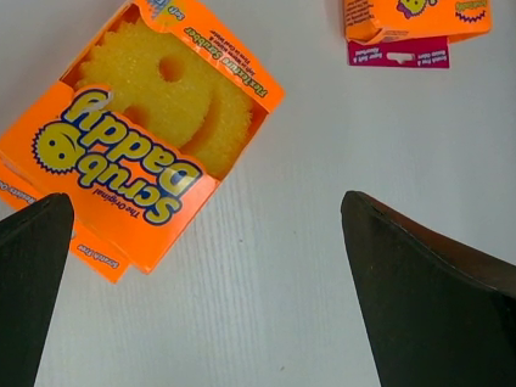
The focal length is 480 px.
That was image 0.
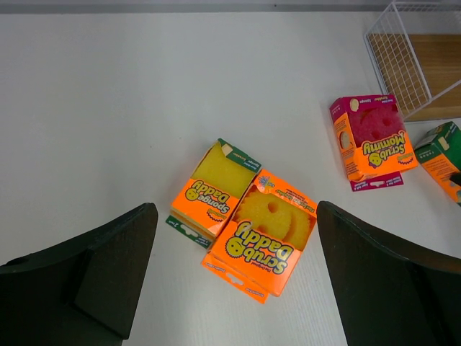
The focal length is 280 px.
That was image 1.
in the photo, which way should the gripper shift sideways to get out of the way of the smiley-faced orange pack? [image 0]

right

